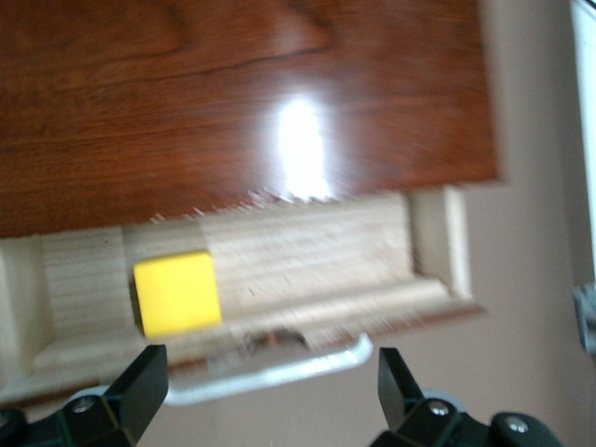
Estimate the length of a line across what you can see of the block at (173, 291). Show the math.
True span ~ 5.3 cm
Opposite edges: (168, 256), (180, 334)
Span in pixels = sqrt((180 - 168)**2 + (334 - 256)**2) = 79 px
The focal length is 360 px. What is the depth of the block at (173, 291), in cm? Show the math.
Distance from the camera = focal length * true span / span in pixels = 360 * 5.3 / 79 = 24.2 cm
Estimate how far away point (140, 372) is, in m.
0.126
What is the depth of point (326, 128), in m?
0.219
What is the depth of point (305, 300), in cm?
29.4
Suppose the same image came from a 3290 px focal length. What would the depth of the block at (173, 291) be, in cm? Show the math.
Distance from the camera = focal length * true span / span in pixels = 3290 * 5.3 / 79 = 220.7 cm
